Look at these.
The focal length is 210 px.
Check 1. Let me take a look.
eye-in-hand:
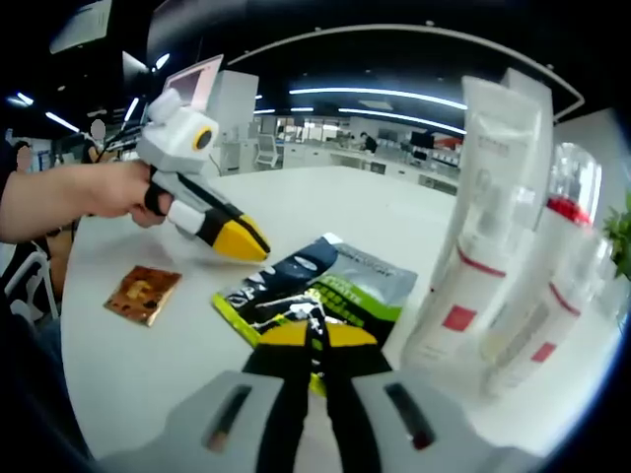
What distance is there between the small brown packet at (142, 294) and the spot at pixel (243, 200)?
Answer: about 282 millimetres
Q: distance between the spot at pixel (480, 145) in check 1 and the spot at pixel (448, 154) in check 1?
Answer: about 5510 millimetres
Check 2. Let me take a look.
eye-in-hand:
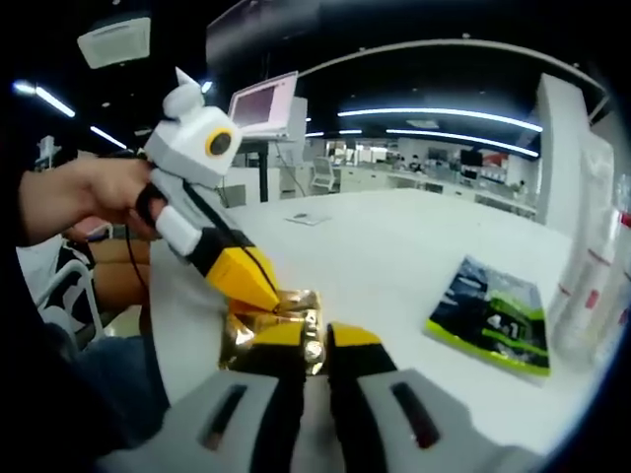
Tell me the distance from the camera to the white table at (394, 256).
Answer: about 243 millimetres
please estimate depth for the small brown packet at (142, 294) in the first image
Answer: about 129 millimetres
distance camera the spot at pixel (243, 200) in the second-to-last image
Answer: about 385 millimetres
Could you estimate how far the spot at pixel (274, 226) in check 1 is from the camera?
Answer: about 294 millimetres
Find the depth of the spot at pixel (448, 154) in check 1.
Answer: about 4098 millimetres
